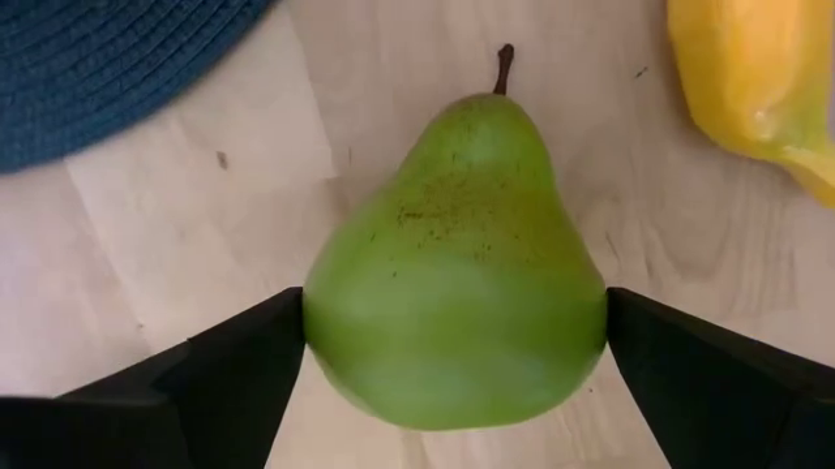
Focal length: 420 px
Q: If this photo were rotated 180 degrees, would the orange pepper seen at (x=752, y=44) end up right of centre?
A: no
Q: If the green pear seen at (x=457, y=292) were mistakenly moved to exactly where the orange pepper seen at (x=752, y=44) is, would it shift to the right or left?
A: right
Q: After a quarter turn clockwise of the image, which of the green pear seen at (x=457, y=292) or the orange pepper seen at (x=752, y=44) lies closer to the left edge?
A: the green pear
